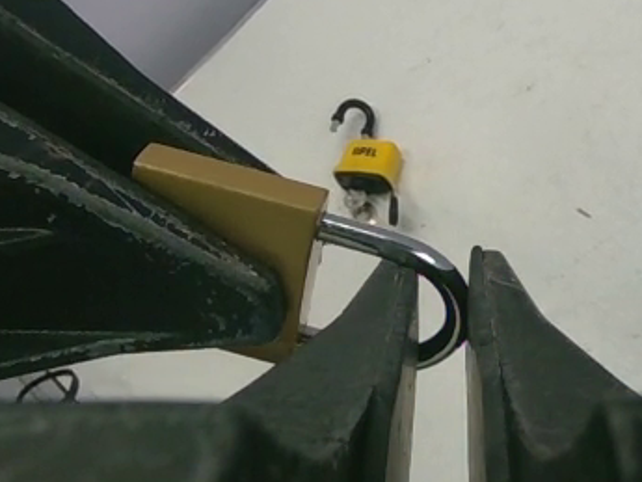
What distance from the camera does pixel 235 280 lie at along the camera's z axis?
0.422 ft

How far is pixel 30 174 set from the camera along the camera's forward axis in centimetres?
12.2

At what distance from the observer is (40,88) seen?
139 millimetres

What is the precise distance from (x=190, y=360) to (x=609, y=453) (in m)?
0.622

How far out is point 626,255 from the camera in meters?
0.556

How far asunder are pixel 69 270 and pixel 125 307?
1.0 cm

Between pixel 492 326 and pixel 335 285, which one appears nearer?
pixel 492 326

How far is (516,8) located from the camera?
0.681 metres

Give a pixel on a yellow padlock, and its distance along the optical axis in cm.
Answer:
(365, 160), 64.0 cm

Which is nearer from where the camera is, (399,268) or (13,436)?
(13,436)

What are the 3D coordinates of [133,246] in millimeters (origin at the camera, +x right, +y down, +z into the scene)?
(-27, 0, 127)

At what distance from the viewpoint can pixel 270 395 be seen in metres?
0.084

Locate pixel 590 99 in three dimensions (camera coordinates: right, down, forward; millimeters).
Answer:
(215, -112, 616)

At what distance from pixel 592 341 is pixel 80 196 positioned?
18.84 inches

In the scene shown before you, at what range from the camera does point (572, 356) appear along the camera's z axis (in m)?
0.091

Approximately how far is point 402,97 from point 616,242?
0.744 ft

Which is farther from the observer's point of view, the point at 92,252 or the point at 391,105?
the point at 391,105

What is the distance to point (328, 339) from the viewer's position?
0.328ft

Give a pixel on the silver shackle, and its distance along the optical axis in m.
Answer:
[399, 250], 0.138 m
